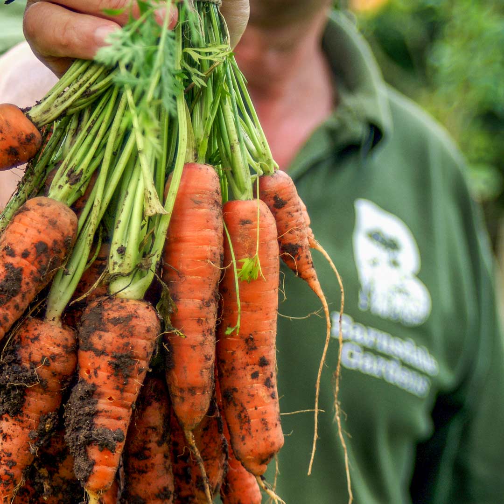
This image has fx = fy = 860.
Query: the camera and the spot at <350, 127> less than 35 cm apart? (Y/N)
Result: N
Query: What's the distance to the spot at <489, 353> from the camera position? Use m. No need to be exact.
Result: I'd estimate 0.83 m.
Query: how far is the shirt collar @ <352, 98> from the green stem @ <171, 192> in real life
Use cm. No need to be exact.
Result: That's roughly 34 cm.
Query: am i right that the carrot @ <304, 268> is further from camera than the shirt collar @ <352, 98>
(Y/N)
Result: N
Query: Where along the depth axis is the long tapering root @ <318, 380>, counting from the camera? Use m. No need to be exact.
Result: 0.52 m.
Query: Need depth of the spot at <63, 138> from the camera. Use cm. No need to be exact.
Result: I'd say 49 cm.
